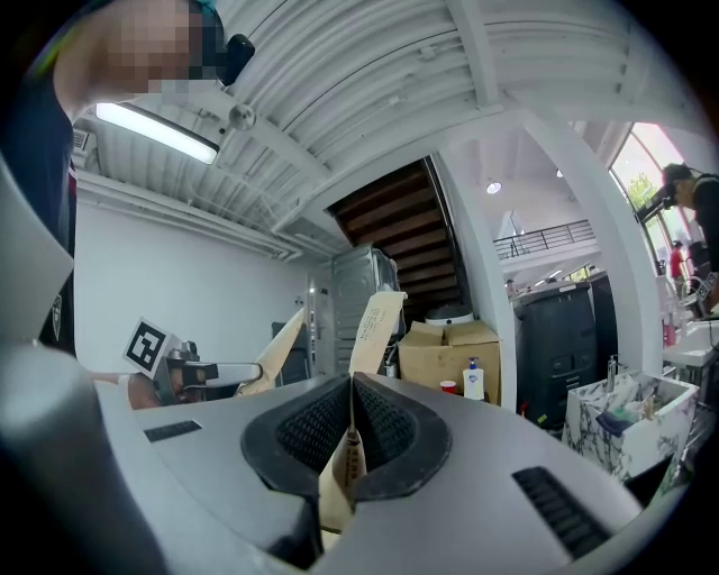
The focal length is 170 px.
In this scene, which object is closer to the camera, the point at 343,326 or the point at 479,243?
the point at 479,243

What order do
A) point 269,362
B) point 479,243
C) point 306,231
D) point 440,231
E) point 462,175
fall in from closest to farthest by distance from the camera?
point 269,362 → point 479,243 → point 462,175 → point 440,231 → point 306,231

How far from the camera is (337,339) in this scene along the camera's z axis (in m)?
1.49

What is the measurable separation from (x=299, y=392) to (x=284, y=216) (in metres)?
2.17

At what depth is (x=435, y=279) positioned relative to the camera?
2.50m

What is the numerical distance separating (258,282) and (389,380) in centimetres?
274.1

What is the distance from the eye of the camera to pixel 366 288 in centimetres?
141.5

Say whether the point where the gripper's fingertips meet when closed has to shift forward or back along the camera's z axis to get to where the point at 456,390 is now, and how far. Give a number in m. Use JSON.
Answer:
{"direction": "forward", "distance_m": 0.603}

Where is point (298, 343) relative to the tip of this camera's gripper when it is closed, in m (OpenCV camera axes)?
(-0.936, 0.824, 2.399)

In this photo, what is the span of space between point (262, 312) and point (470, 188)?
2.81 meters

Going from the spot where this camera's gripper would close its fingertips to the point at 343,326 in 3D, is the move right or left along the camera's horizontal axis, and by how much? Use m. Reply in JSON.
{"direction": "left", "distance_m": 0.129}

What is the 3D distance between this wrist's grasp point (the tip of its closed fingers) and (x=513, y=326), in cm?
112.8

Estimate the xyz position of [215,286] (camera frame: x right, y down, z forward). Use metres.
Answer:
(-1.892, -0.003, 1.853)

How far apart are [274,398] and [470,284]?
263.9 cm

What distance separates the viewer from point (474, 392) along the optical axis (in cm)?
59.4

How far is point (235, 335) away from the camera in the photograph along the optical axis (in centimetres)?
192.2

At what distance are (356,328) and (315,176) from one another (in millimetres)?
1514

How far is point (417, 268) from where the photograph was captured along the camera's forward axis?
248.8 centimetres

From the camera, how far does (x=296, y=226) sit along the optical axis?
236.0 centimetres

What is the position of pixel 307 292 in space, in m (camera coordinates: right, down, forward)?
(-0.945, 0.100, 3.048)

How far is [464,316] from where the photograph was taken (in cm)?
151.1

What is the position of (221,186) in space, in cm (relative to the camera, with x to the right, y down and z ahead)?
(-160.1, -117.5, 149.7)

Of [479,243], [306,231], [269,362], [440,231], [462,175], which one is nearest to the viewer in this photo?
[269,362]

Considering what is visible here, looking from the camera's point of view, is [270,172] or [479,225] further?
[270,172]

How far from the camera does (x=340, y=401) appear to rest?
90 millimetres

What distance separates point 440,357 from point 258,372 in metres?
0.83
